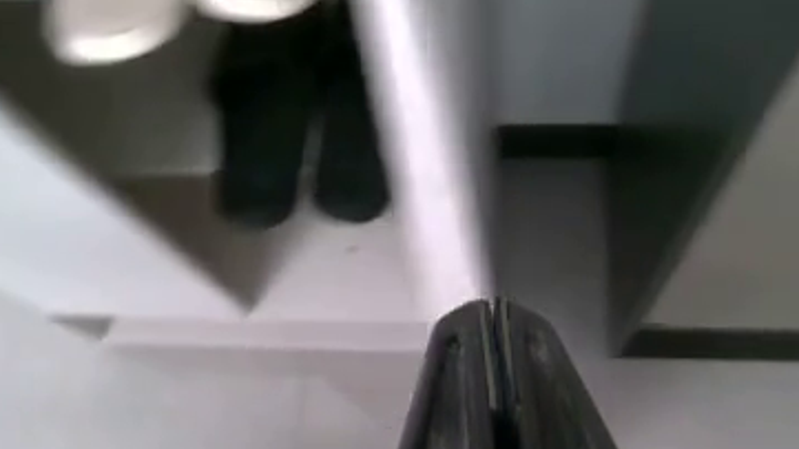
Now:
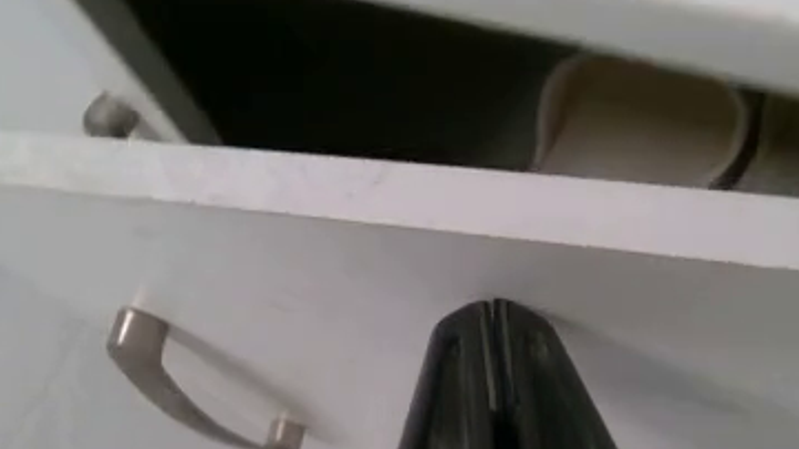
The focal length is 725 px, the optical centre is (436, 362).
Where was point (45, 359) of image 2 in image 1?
out of view
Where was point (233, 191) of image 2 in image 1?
out of view
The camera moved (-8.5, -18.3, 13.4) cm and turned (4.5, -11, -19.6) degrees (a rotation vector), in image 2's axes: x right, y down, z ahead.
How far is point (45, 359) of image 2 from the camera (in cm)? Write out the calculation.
In image 1: out of view, so can't triangulate
Depth ≈ 119.1 cm
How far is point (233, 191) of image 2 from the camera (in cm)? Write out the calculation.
In image 1: out of view, so can't triangulate
Depth ≈ 16.5 cm
